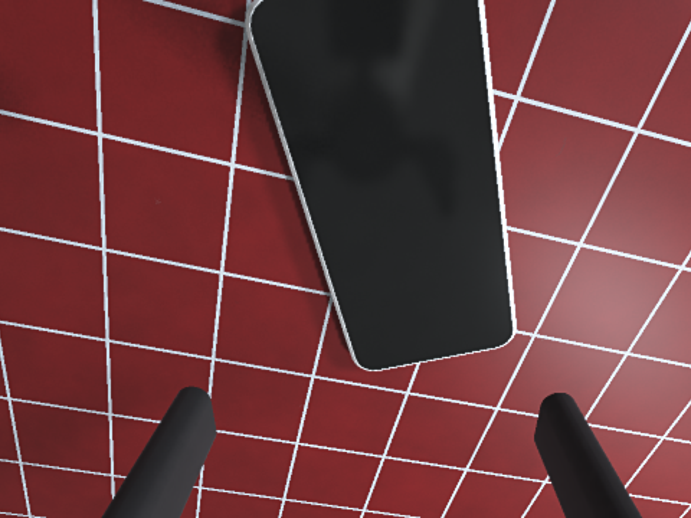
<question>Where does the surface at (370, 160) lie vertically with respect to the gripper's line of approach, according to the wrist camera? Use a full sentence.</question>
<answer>Viewed through the wrist-mounted camera, the surface at (370, 160) is displaced vertically from the gripper's boresight by 4.9 cm up.</answer>
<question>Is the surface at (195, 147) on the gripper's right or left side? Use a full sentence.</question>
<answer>Relative to the end effector, the surface at (195, 147) falls on the left.</answer>
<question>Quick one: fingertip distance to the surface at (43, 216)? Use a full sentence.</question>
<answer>The surface at (43, 216) is located 15.7 cm from the end effector's fingertips.</answer>
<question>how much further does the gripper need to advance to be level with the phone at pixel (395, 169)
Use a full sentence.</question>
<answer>The approach depth from the fingertips to the phone at pixel (395, 169) is about 7.5 cm.</answer>
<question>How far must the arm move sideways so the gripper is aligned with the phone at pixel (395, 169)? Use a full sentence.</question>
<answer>Centering the tool tip on the phone at pixel (395, 169) calls for a sideways translation of 0.6 cm right.</answer>
